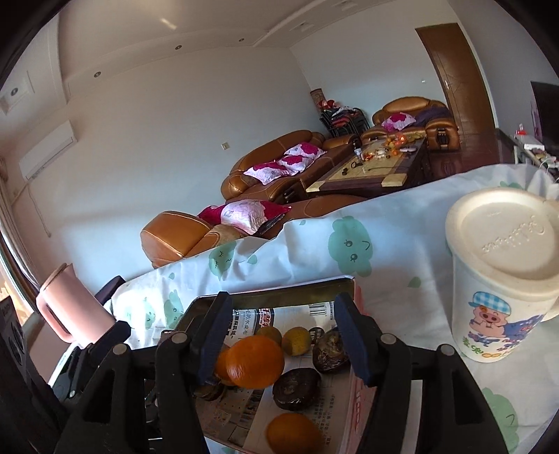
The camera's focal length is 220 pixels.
Let me know the depth of pixel x=176, y=305. Use centimetres.

Approximately 31 centimetres

Tell me the depth offset from pixel x=405, y=330 to pixel x=238, y=192. Use centimetres.

Approximately 231 centimetres

Does pixel x=159, y=170 appear closer to the camera than pixel x=451, y=281 in this picture?

No

Which is farther from the spot the photo was taken from, pixel x=239, y=140 or pixel x=135, y=312?

Pixel x=239, y=140

Compute the norm of the vector from pixel x=159, y=170 to pixel x=176, y=305. Use centimetres.

Approximately 240 centimetres

